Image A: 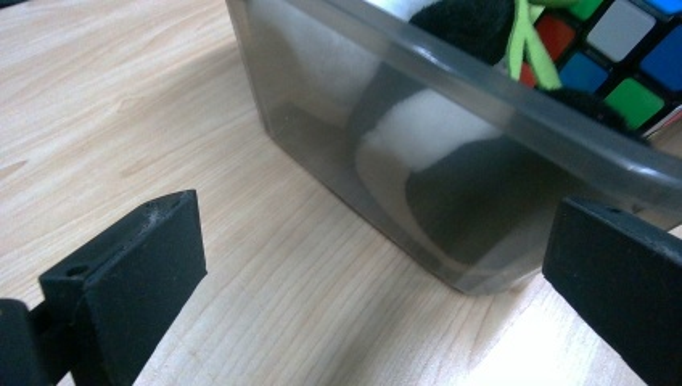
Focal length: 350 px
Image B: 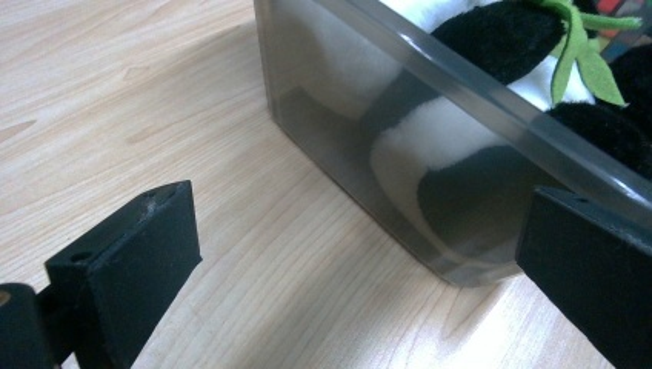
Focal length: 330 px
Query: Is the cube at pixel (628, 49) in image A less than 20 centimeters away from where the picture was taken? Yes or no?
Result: yes
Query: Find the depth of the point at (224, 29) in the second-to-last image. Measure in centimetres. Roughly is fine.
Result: 32 centimeters
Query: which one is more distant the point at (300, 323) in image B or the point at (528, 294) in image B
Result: the point at (528, 294) in image B
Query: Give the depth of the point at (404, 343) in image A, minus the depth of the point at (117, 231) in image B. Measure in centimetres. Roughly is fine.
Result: 11 centimeters
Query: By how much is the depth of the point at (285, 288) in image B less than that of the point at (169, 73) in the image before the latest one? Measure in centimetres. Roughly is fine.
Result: 9 centimeters
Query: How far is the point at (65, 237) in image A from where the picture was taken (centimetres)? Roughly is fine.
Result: 19 centimeters
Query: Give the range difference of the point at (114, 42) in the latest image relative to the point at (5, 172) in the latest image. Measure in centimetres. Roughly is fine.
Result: 7 centimeters
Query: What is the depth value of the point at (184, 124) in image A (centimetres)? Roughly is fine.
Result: 25 centimeters
